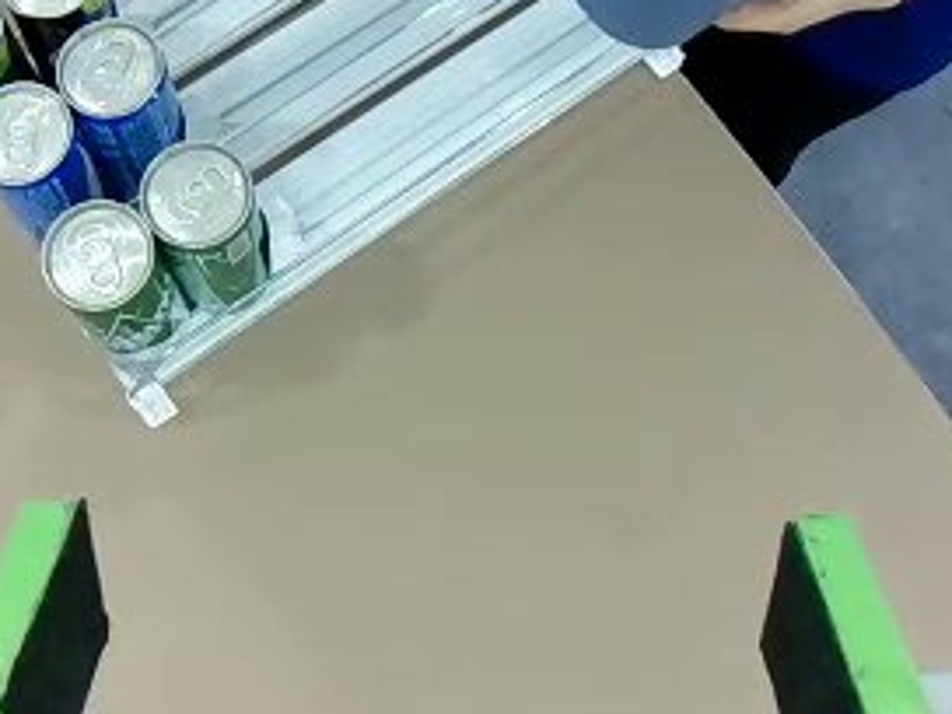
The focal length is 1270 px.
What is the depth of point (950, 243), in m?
1.68
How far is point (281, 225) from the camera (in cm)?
70.5
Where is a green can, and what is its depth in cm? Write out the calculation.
Pixel: (201, 208)
Opposite edges: (163, 246), (253, 201)
Size in the image = √((253 - 163)² + (246 - 201)²) = 101 px
True size ≈ 4.6 cm
Distance = focal length · true size / size in the image = 1270 · 4.6 / 101 = 57.8 cm
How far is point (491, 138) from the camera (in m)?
0.73
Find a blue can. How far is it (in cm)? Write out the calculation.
Pixel: (117, 85)
Opposite edges: (78, 125), (173, 88)
Size in the image = √((173 - 78)² + (125 - 88)²) = 102 px
True size ≈ 4.8 cm
Distance = focal length · true size / size in the image = 1270 · 4.8 / 102 = 59.8 cm
